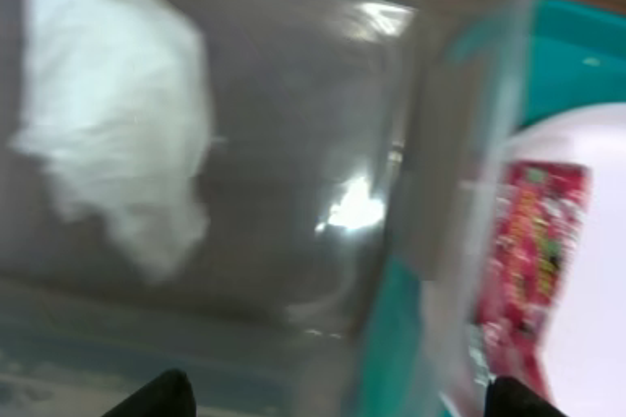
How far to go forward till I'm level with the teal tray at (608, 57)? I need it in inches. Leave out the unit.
7.5
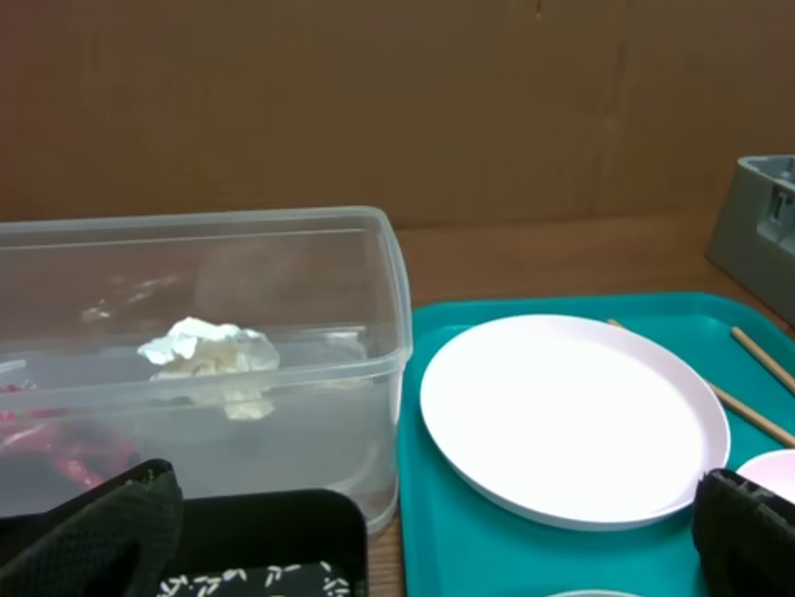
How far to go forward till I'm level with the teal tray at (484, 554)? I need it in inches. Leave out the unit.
4.4
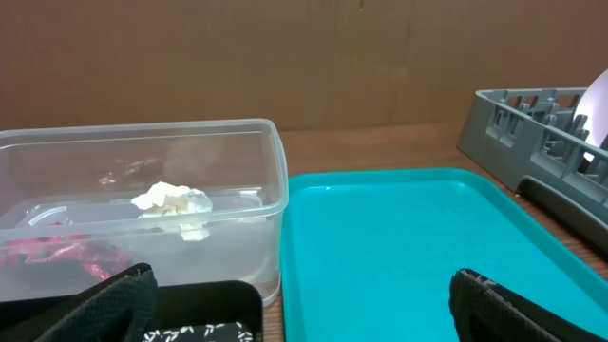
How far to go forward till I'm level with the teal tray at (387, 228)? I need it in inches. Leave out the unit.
9.0
